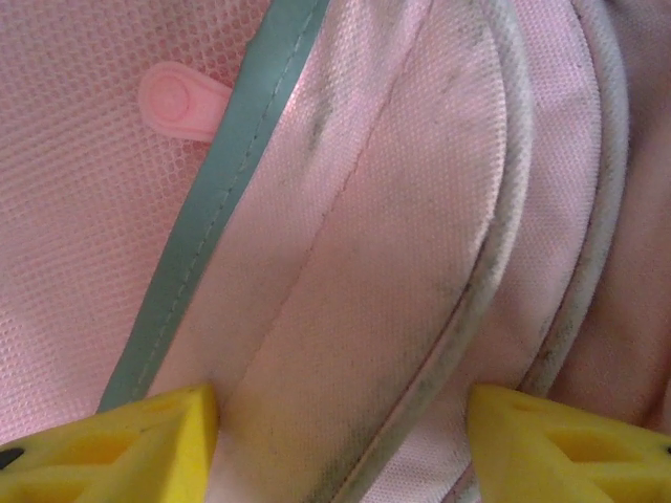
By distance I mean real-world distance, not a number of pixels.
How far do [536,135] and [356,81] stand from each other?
0.037m

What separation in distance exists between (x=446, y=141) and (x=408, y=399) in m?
0.049

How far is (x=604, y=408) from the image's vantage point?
3.64 inches

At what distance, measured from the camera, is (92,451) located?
0.229ft

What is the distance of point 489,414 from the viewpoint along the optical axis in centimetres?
8.2

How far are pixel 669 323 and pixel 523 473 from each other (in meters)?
0.045

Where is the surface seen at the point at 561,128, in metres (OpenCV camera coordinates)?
(0.045, -0.025, 0.080)

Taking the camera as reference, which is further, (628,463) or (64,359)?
(64,359)

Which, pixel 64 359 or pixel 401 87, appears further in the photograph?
pixel 64 359

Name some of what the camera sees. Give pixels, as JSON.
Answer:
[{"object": "mesh panel", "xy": [73, 262]}]

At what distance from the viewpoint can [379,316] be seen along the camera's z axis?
3.18 inches

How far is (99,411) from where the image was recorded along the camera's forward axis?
0.098m

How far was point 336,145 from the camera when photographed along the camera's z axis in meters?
0.078

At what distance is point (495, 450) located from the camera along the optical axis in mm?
80

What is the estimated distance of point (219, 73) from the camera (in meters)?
0.081

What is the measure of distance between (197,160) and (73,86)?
30mm

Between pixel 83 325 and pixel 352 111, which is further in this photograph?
pixel 83 325

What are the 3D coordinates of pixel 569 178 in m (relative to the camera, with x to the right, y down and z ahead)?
(0.047, -0.015, 0.082)
